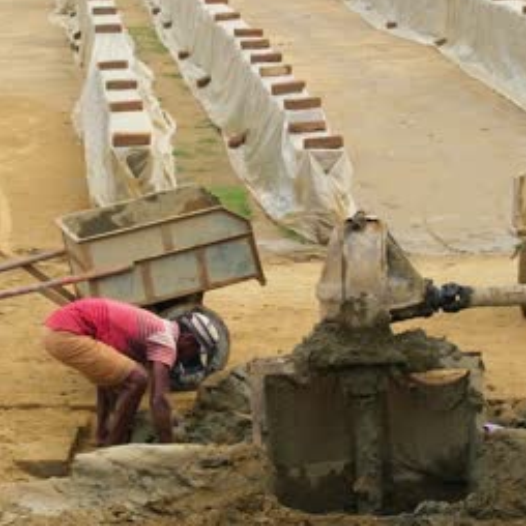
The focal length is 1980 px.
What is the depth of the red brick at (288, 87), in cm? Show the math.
Endpoints: (270, 89), (305, 85)
Real size ≈ 39.4 cm
Size in the image = sqrt((305 - 270)^2 + (89 - 85)^2) = 35 px
Depth = focal length * real size / size in the image = 1980 * 39.4 / 35 = 2228.9 cm
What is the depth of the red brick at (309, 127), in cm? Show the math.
Endpoints: (288, 128), (325, 125)
Real size ≈ 39.2 cm
Size in the image = sqrt((325 - 288)^2 + (128 - 125)^2) = 37 px
Depth = focal length * real size / size in the image = 1980 * 39.2 / 37 = 2097.7 cm
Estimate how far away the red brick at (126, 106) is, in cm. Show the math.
Endpoints: (109, 107), (143, 104)
Real size ≈ 35.6 cm
Size in the image = sqrt((143 - 109)^2 + (107 - 104)^2) = 34 px
Depth = focal length * real size / size in the image = 1980 * 35.6 / 34 = 2073.2 cm
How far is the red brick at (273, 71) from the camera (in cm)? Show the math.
Endpoints: (258, 71), (292, 69)
Real size ≈ 39.5 cm
Size in the image = sqrt((292 - 258)^2 + (71 - 69)^2) = 34 px
Depth = focal length * real size / size in the image = 1980 * 39.5 / 34 = 2300.3 cm
